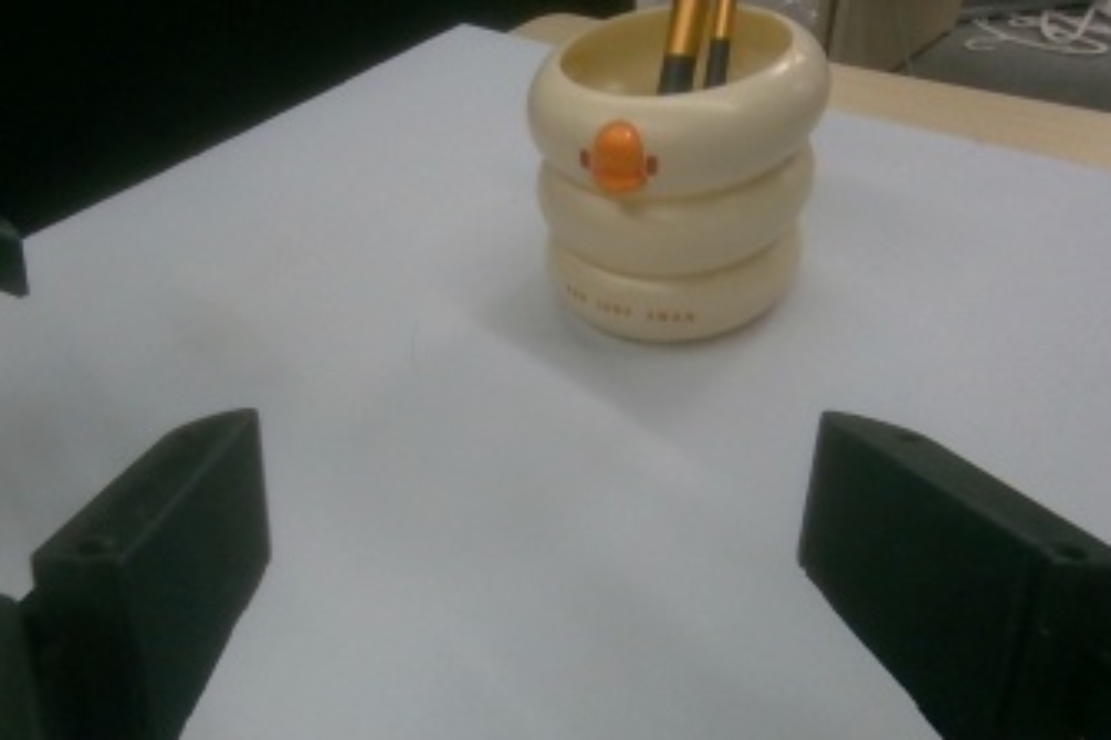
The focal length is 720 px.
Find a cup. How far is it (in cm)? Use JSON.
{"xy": [674, 180], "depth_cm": 23.0}
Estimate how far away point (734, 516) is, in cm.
22.8
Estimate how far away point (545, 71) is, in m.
0.26
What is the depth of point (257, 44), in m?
0.57
